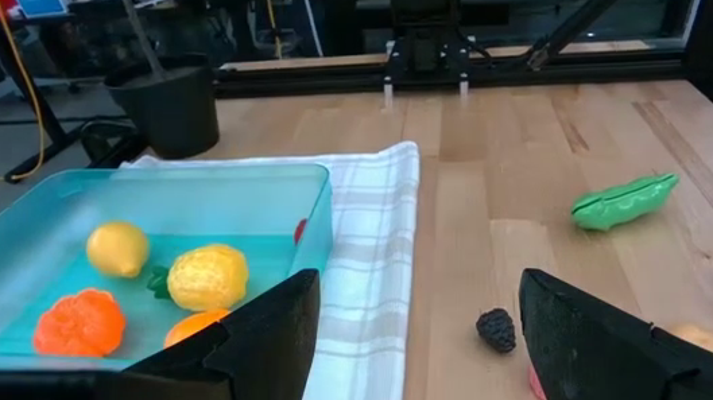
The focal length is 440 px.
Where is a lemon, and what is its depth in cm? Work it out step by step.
Position in the image: (116, 247)
Edge pixels: (117, 221), (117, 275)
Size in the image = 275 - 221 = 54 px
Physical size ≈ 4.4 cm
Depth = focal length · physical size / size in the image = 440 · 4.4 / 54 = 35.9 cm
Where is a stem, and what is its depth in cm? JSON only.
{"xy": [158, 72], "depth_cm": 49.6}
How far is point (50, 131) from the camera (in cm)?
246.1
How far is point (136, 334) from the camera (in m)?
0.308
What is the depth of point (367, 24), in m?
0.893
